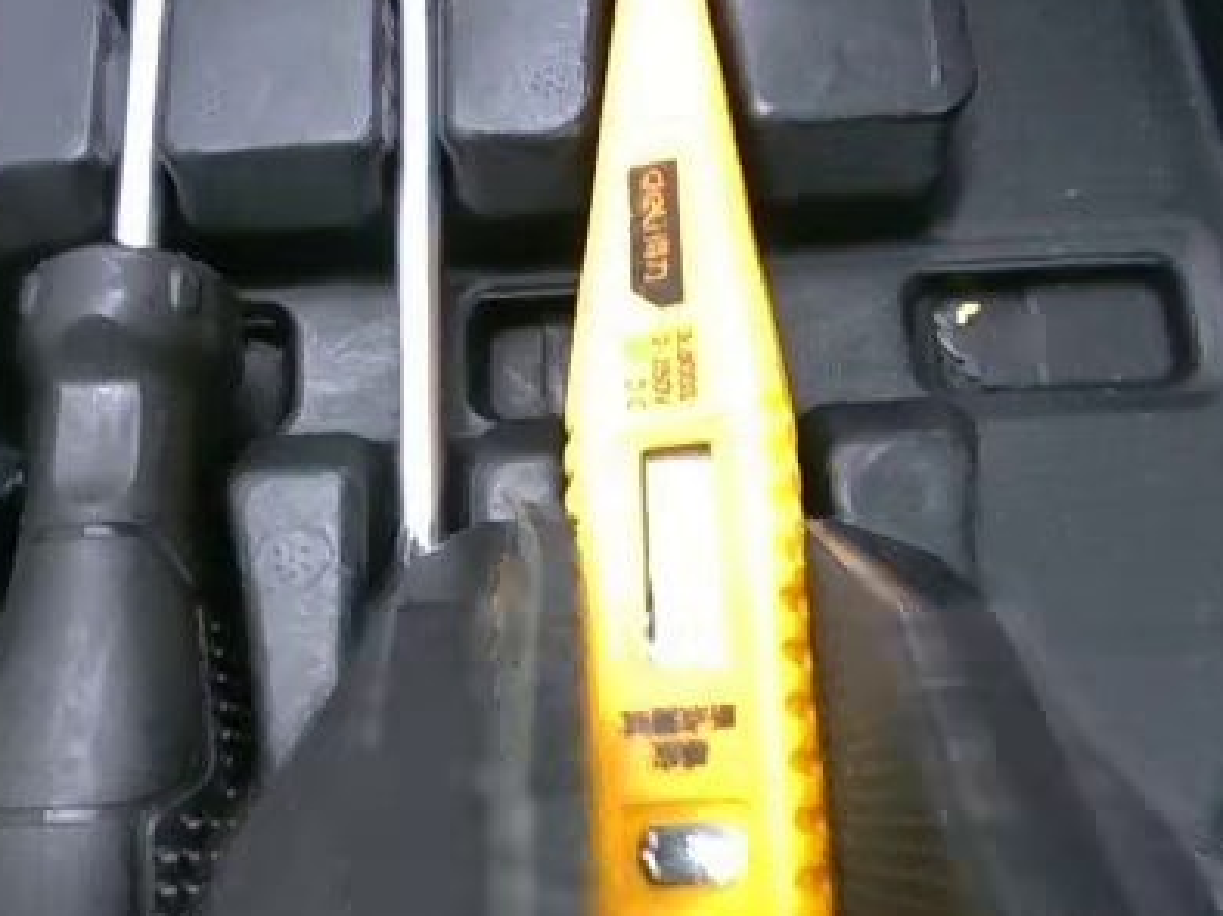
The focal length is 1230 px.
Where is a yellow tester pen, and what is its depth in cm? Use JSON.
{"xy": [675, 793], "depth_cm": 9.1}
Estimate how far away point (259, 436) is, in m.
0.127
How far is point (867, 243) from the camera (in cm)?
12.9
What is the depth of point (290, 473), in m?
0.113
